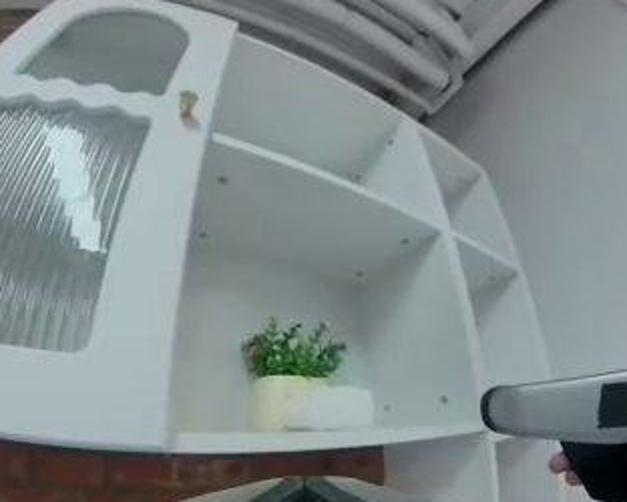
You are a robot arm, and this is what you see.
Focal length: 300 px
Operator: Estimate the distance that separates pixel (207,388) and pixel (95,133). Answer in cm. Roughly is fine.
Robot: Around 36 cm, point to point.
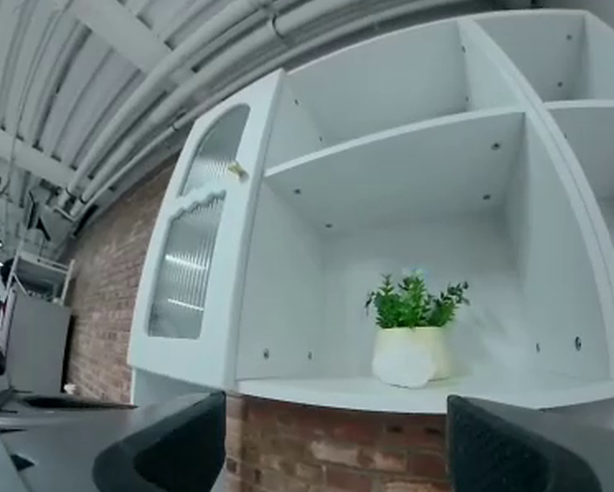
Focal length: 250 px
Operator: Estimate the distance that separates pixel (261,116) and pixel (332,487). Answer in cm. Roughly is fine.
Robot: Around 79 cm, point to point.
